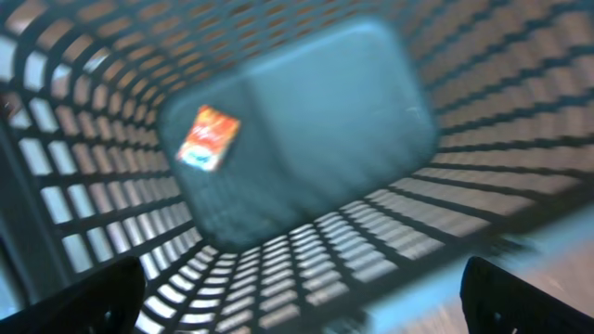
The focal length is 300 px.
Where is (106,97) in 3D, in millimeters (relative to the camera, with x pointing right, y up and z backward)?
(-198, 72, -307)

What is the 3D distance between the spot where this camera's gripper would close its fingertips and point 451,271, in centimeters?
11.2

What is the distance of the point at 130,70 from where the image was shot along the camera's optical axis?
32.0 centimetres

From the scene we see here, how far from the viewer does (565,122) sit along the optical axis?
9.67 inches

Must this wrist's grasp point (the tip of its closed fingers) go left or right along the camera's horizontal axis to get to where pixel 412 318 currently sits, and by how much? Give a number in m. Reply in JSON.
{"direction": "right", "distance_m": 0.060}

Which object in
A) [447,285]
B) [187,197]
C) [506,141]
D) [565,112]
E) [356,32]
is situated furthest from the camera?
[356,32]

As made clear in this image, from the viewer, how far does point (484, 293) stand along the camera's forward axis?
0.08 m

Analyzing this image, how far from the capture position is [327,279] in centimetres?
21.8

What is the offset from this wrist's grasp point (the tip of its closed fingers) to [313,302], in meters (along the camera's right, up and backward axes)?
(0.010, -0.053, -0.098)

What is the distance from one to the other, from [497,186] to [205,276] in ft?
0.98

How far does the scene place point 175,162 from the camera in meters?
0.40

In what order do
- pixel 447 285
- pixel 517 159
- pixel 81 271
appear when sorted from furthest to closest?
pixel 517 159 → pixel 81 271 → pixel 447 285

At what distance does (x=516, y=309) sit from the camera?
0.07 meters

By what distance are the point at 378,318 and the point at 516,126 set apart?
0.25 metres

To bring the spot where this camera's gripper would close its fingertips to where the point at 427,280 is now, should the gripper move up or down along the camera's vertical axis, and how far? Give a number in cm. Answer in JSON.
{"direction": "down", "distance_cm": 2.8}

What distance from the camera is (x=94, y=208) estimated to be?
25.1 centimetres

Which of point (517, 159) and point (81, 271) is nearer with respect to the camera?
point (81, 271)

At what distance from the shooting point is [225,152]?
404 mm

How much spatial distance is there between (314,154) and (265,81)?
0.12m

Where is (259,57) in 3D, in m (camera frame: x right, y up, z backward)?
(-0.055, 0.152, -0.413)

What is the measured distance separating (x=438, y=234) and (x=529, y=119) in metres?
0.16

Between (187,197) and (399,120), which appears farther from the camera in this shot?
(399,120)

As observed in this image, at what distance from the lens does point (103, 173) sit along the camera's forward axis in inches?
10.94

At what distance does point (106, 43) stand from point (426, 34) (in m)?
0.35

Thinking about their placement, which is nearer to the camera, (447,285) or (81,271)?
(447,285)

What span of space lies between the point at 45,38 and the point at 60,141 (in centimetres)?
8.1

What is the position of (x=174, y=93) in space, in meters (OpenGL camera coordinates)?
(-0.165, 0.100, -0.400)
